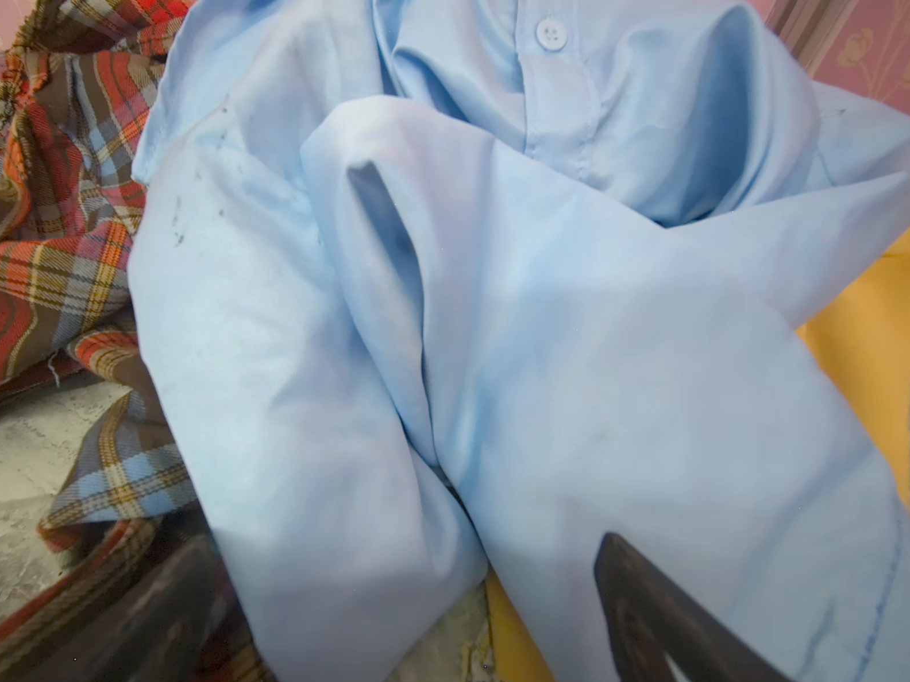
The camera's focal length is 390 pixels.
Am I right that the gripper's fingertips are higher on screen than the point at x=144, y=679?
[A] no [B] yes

B

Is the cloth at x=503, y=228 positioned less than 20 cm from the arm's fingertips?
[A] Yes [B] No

A

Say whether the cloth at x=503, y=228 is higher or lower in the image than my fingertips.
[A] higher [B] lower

A

